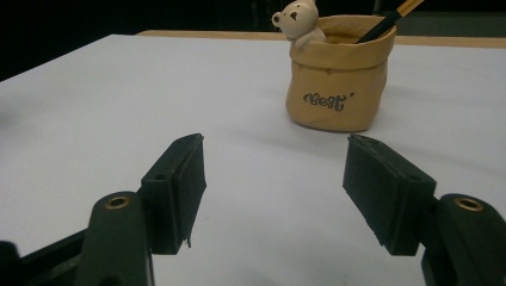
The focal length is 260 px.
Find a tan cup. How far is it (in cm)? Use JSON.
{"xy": [338, 82], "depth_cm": 19.0}
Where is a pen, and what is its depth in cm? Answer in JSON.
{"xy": [389, 20], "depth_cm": 18.3}
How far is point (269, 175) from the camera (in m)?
0.20
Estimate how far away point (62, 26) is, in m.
1.06
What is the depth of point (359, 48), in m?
0.17
